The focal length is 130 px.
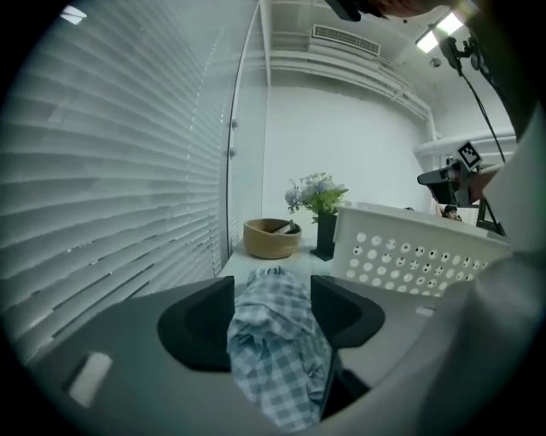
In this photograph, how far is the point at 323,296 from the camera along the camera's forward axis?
0.069m

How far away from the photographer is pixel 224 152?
389 mm

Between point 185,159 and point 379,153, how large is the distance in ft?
8.436

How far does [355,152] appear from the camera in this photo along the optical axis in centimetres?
166.3

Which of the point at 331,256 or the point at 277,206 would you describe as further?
the point at 277,206

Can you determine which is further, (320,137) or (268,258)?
(320,137)

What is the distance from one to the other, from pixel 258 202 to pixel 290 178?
0.653 m

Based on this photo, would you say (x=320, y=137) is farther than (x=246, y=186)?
Yes

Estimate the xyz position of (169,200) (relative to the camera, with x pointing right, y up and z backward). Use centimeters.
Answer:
(-18.9, 2.9, -19.7)

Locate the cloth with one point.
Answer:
(277,349)

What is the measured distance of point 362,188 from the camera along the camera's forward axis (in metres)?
1.764

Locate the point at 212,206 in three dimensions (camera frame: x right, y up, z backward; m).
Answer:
(-0.186, 0.030, -0.375)

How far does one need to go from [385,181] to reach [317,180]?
7.327 ft

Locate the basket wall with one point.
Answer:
[410, 261]

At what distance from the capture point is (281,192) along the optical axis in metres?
1.726

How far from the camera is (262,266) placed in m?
0.367

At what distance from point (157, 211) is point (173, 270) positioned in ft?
0.393

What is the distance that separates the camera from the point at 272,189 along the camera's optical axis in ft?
5.590

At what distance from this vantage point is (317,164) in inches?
66.75
